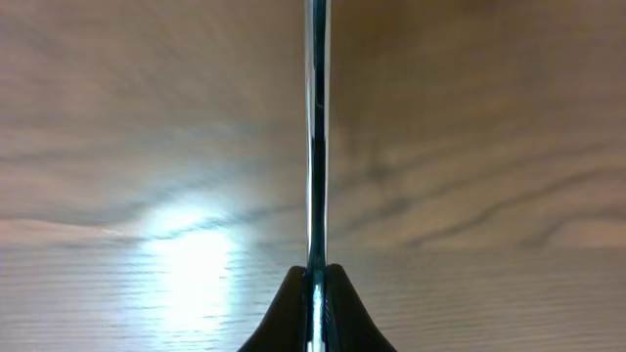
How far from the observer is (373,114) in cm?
15.6

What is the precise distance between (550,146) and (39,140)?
0.258m

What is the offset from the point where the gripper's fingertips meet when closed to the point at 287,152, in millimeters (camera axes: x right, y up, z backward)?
(-11, 46, -65)

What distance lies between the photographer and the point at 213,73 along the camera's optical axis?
0.493 ft

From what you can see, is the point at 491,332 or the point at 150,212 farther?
the point at 491,332

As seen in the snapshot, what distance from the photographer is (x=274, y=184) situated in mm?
164

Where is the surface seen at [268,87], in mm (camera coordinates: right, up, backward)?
(-20, 42, -152)

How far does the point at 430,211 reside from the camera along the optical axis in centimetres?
17.0

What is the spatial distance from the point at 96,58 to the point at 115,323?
0.146 metres

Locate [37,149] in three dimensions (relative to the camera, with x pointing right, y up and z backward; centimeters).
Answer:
(-13.7, 1.3, -15.7)

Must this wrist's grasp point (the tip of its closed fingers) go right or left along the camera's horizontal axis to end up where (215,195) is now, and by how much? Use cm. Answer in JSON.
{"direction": "left", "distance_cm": 4.9}

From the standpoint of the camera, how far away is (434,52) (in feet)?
0.491

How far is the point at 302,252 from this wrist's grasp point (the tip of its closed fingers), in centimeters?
8.0

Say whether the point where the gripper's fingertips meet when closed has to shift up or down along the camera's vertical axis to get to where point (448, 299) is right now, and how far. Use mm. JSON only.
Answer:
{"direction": "down", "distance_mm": 38}

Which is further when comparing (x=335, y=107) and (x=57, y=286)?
(x=57, y=286)

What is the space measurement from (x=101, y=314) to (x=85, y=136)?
4.07 inches

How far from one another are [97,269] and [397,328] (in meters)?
0.175

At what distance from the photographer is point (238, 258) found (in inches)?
6.86

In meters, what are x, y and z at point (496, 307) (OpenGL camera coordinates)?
(0.110, -0.078, -0.185)

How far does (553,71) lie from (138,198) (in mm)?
217

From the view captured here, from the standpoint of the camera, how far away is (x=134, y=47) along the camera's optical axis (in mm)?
147

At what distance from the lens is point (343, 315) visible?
6.3 centimetres

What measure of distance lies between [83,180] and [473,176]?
202 mm

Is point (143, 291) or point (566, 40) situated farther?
point (143, 291)

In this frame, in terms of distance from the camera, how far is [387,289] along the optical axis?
0.181 metres
